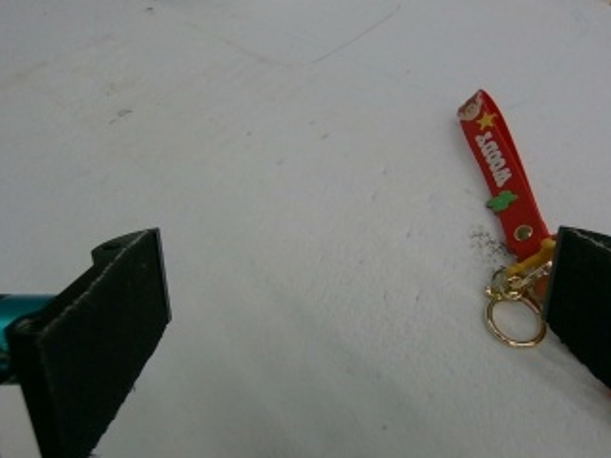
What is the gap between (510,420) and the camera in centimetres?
13.9

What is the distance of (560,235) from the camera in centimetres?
8.7

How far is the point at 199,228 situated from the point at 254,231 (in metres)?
0.027

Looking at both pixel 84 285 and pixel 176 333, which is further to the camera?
pixel 176 333

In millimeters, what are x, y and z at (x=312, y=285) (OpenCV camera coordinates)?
(3, 24, 177)

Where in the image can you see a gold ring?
(514, 313)

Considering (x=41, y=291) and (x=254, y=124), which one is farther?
(x=254, y=124)

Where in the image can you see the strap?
(499, 176)

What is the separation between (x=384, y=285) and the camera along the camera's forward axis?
6.89 inches

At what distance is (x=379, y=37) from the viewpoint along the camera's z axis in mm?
307

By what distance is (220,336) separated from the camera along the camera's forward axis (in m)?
0.161

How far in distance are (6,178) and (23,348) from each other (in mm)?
209

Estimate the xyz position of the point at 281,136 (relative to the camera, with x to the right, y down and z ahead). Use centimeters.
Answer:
(-1.4, -5.3, 24.0)

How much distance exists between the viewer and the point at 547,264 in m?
0.161

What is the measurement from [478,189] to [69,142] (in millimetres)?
226

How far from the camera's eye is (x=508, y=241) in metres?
0.185

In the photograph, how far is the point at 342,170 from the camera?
22.1cm

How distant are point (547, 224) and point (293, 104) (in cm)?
15.7

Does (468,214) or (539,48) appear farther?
(539,48)
